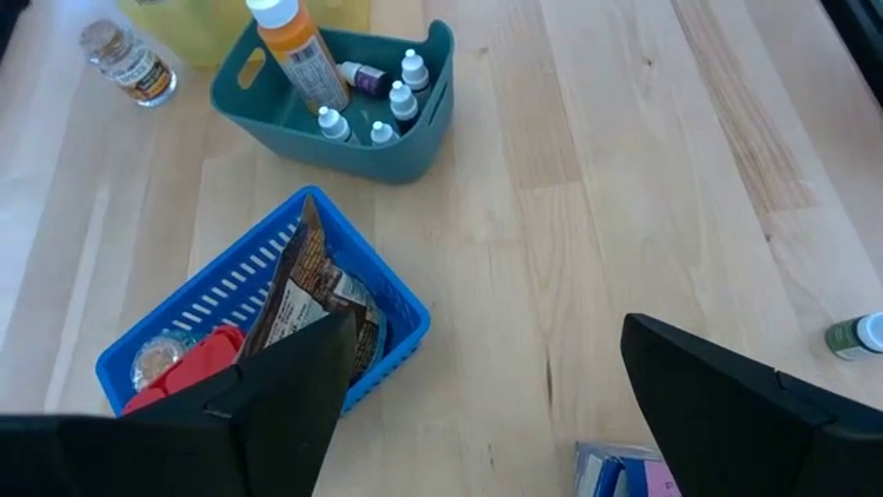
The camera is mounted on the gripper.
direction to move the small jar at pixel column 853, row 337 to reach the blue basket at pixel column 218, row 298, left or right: left
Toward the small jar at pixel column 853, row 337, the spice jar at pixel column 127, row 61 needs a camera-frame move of 453 mm to the right, 193 mm down and 132 mm back.
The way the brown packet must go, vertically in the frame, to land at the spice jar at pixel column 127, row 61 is up.
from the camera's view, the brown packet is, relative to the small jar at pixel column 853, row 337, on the left.
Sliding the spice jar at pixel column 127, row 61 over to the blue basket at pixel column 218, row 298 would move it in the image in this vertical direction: down.
